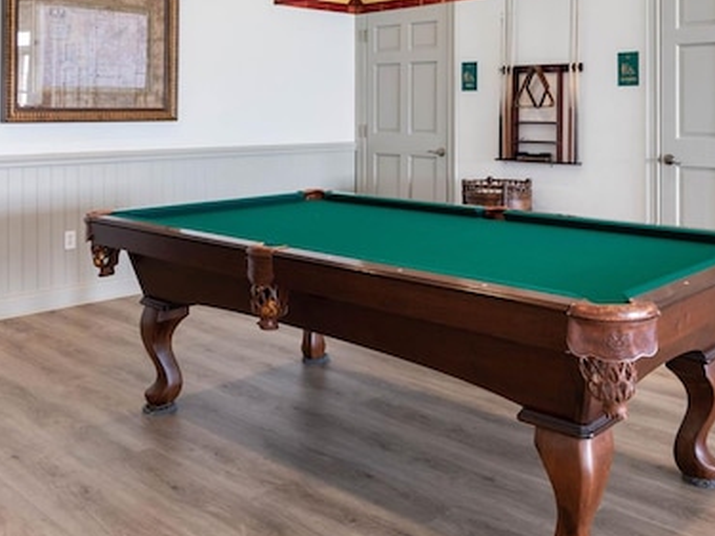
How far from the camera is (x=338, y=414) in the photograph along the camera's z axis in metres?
3.24

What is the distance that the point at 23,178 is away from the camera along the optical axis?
4.84m

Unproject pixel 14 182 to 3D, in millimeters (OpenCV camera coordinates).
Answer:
(-1992, -502, 4797)

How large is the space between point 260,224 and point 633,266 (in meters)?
1.45

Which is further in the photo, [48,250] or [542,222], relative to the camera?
[48,250]

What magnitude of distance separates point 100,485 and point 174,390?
0.66 meters

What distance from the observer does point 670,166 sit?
4.85 meters

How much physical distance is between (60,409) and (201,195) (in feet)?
8.56

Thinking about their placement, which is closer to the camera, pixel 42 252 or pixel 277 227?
pixel 277 227

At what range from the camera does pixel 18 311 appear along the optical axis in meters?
4.88

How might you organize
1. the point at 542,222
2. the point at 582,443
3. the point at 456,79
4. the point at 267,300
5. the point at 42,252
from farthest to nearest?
the point at 456,79
the point at 42,252
the point at 542,222
the point at 267,300
the point at 582,443

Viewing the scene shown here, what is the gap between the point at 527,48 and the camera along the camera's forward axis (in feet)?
17.8

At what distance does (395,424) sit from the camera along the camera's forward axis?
3.13 metres

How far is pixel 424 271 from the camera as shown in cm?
207

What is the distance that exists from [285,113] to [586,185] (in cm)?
234

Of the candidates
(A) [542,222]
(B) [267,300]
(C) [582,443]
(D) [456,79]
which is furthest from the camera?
(D) [456,79]

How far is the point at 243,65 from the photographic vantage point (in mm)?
5847

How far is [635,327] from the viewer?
1634 millimetres

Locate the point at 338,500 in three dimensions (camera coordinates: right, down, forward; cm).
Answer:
(-6, 70, 253)

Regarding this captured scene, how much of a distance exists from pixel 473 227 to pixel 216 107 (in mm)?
3277

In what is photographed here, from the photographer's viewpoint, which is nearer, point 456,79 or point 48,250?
point 48,250

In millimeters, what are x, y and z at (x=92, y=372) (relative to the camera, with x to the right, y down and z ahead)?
(-1204, 474, 3794)

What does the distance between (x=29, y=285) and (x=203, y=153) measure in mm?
1437
